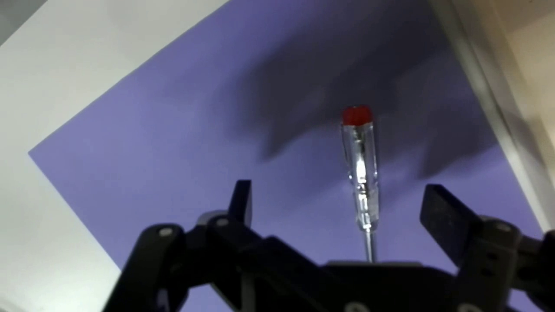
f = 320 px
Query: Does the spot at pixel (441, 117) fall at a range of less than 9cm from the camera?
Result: no
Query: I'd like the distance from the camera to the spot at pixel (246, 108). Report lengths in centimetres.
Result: 18.9cm
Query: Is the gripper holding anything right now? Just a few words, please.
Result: No, its fingers are open and empty.
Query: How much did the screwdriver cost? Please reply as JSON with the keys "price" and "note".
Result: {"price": null, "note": "The photo doesn't show what it cost, so I can't tell."}
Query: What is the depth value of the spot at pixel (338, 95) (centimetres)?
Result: 18.0cm
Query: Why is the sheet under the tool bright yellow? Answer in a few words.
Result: It isn't yellow; it's purple.
